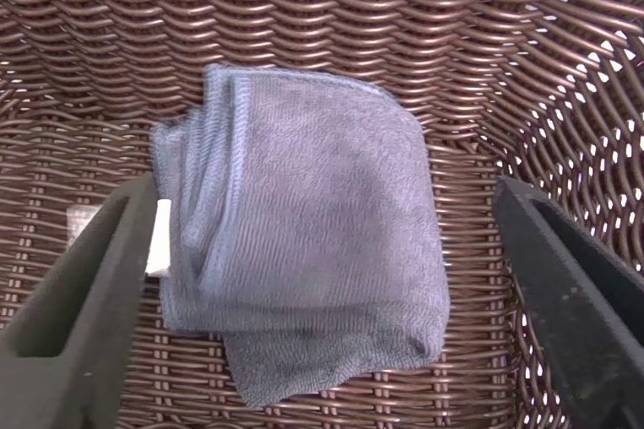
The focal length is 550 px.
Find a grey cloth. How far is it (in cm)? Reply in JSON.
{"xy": [310, 274], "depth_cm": 18.3}
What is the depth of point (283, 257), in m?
0.185
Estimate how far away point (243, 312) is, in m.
0.186
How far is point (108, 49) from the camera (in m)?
0.217
